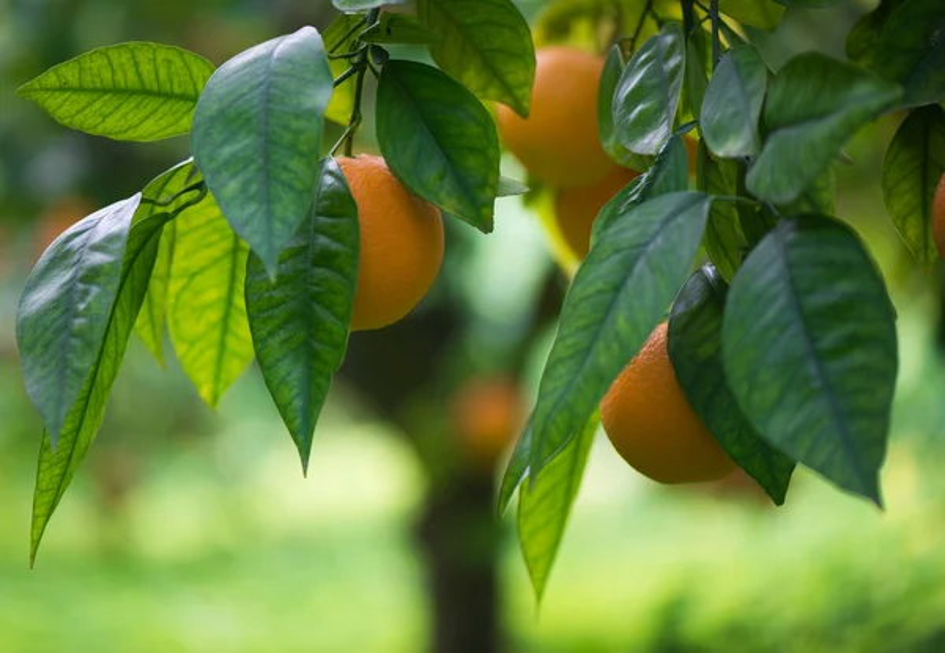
Prompt: Before I do anything, I need to know how wide the green foliage at (306, 306) is. Answer in a sentence.
Response: That'd be about 41 mm.

Prompt: Looking at the picture, what's the actual width of the sunlit leaf at (815, 350)? Answer in a sentence.
Response: That'd be about 58 mm.

Prompt: For my depth test, please say which of the sunlit leaf at (815, 350) and the green foliage at (306, 306) is the farther object. Answer in a sentence.
Response: The green foliage is more distant.

Prompt: distance camera the green leaf at (96, 373)
Answer in a sentence.
Response: Its depth is about 728 mm.

